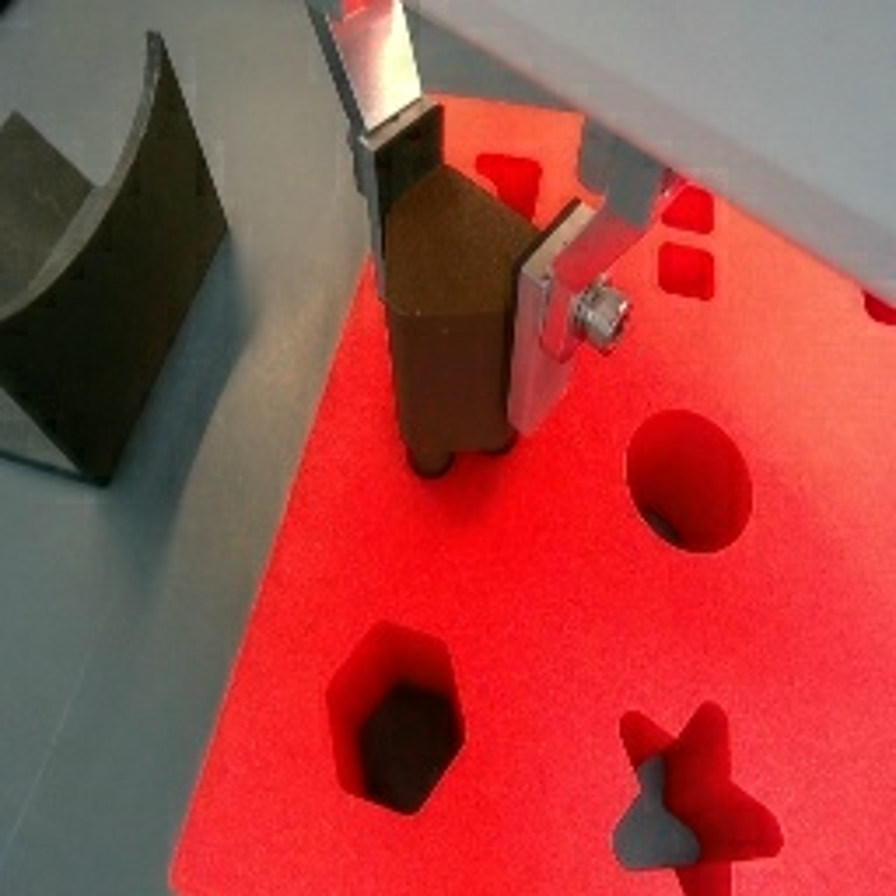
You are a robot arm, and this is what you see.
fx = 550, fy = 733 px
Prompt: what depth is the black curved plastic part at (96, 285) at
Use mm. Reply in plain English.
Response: Relative to the camera, the black curved plastic part at (96, 285) sits at a depth of 203 mm.

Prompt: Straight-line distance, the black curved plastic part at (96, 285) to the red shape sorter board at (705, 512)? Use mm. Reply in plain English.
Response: In the real scene, the black curved plastic part at (96, 285) and the red shape sorter board at (705, 512) are separated by 226 mm, point to point.

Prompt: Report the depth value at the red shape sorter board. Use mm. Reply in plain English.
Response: The range from the camera to the red shape sorter board is 180 mm.

